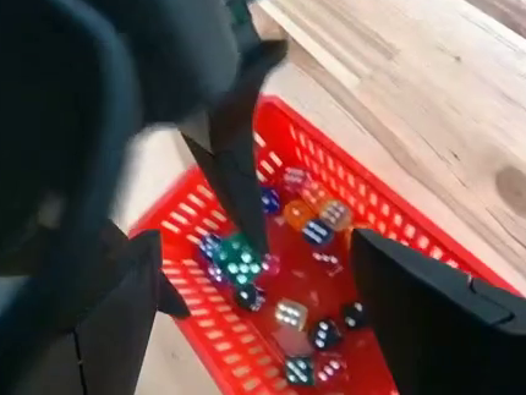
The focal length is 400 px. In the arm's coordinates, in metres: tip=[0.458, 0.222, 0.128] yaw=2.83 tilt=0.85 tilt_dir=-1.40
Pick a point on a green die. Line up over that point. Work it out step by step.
Green die: pixel (240, 256)
Going straight down, the gripper lands at: (263, 242)
Offset right in the picture ≈ -0.063 m
Offset up in the picture ≈ 0.019 m, after correcting for the viewing angle (in raw pixels, the point is below the landing spot)
Picture right, in the arm's axes = (cos(yaw), sin(yaw)) = (cos(2.83), sin(2.83)) = (-0.952, 0.307)
Picture up, in the arm's axes = (-sin(yaw), cos(yaw)) = (-0.307, -0.952)
Move = offset right * picture right + offset up * picture up = -0.063 * (-0.952, 0.307) + 0.019 * (-0.307, -0.952) = (0.054, -0.037) m
Goal = tip + move = (0.458, 0.222) + (0.054, -0.037) = (0.512, 0.185) m
Length of the move = sqrt(0.054^2 + (-0.037)^2) = 0.065 m
Already lined up (within 0.02 m)? 0.065 >= 0.02, so no
